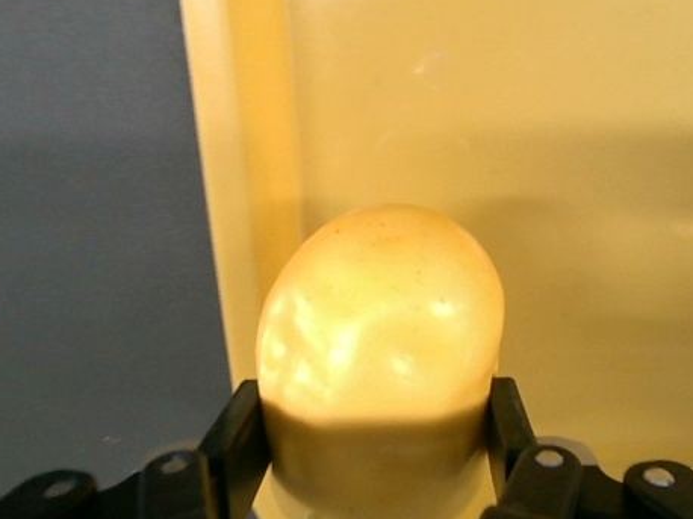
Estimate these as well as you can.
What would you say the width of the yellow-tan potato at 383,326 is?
0.060 metres
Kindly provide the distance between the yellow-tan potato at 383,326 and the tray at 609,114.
0.121 metres
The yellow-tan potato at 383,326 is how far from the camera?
0.135 metres
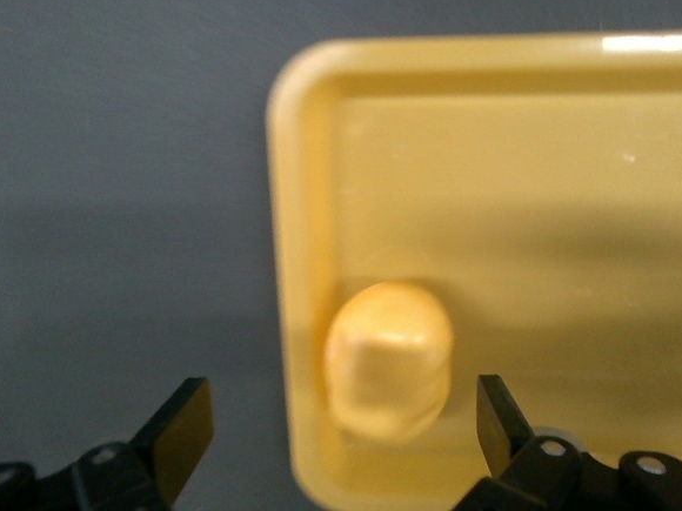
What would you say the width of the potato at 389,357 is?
0.062 metres
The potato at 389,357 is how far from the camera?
0.212 metres
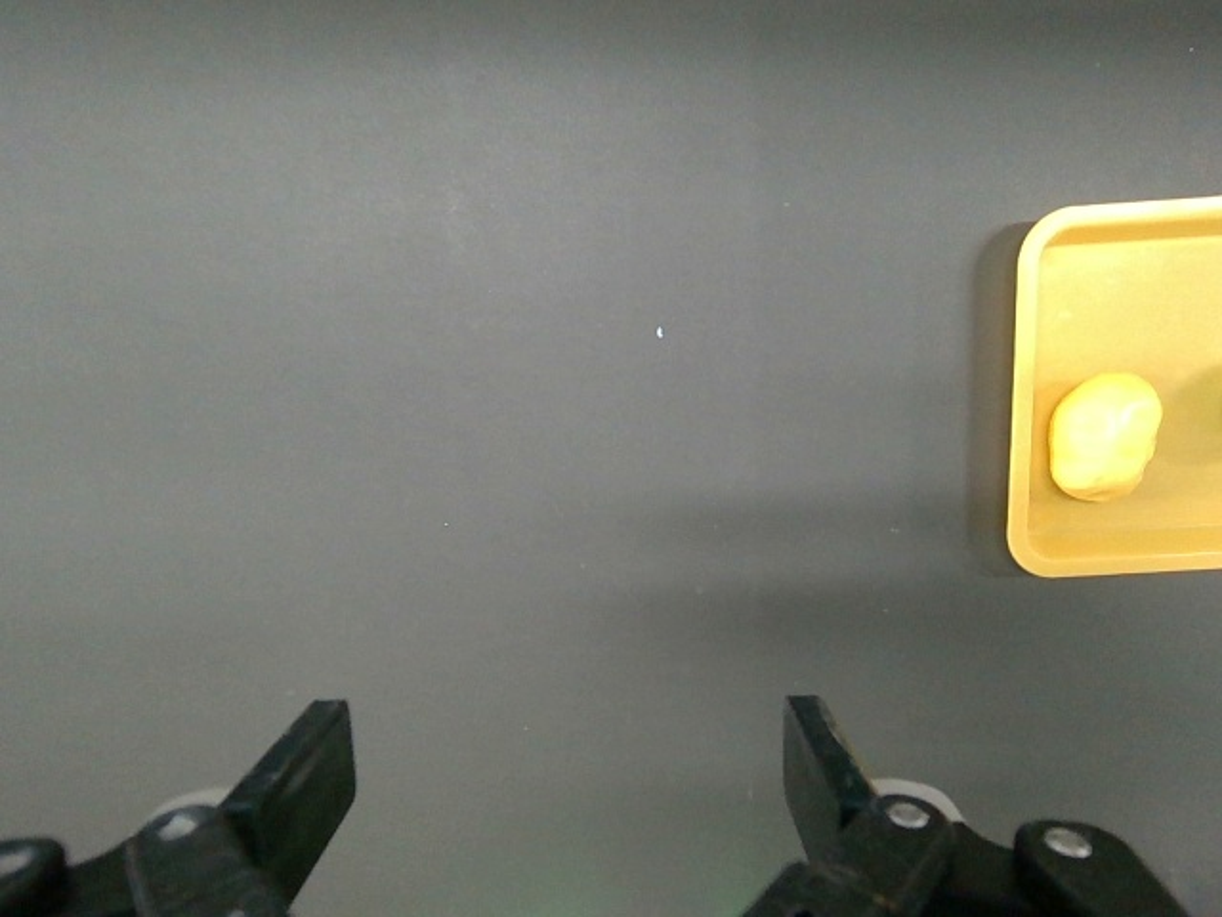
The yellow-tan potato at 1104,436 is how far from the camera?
0.500 metres
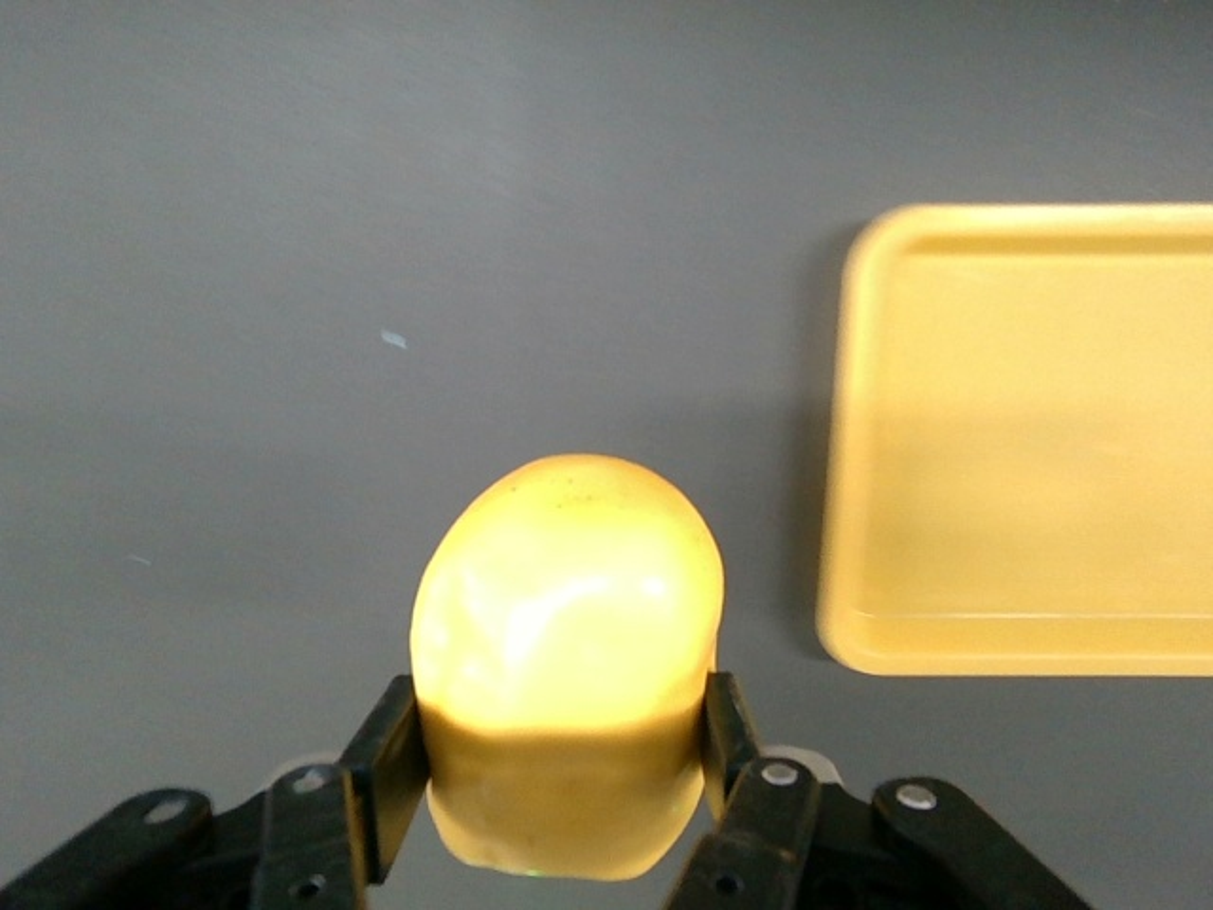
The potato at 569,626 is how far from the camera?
0.139 metres
